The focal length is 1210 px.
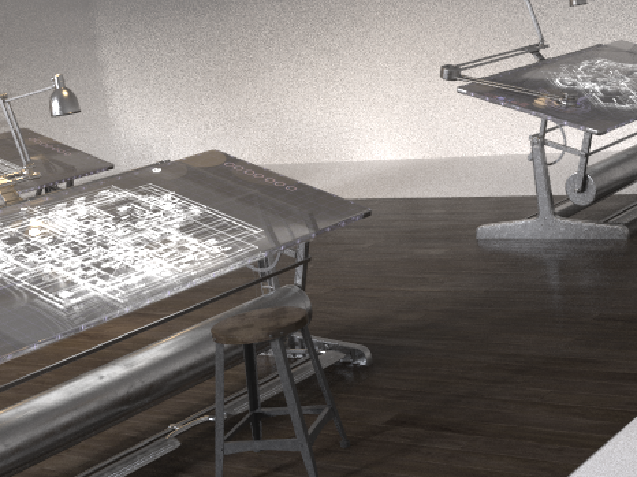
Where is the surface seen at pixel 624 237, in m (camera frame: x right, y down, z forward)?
(1.64, 0.00, 6.38)

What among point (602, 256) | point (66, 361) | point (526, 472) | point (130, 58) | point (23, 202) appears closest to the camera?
point (526, 472)

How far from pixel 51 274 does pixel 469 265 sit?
2.73 m

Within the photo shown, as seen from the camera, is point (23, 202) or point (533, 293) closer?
point (23, 202)

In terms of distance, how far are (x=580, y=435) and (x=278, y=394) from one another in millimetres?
1413

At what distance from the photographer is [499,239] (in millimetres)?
6891

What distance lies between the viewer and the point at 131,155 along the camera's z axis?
42.3 feet

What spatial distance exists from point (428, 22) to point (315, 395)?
19.1 feet

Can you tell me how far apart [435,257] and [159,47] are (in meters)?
6.23

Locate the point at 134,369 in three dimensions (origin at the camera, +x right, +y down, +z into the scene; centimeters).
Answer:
(-64, 46, 444)

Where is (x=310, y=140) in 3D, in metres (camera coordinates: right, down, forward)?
(-0.06, -0.91, 11.22)

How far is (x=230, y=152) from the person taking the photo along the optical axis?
470 inches

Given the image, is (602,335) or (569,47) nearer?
(602,335)

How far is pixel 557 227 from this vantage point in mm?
6639

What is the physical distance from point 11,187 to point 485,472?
7.31 feet

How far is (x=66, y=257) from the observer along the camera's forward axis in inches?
174

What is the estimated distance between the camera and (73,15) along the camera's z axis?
1261cm

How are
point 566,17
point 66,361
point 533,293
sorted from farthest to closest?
point 566,17, point 533,293, point 66,361

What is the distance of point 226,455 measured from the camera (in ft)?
14.3

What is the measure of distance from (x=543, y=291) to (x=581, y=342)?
0.83 metres

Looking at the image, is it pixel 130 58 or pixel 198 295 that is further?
pixel 130 58

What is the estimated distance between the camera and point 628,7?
881cm

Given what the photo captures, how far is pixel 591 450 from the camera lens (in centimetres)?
381
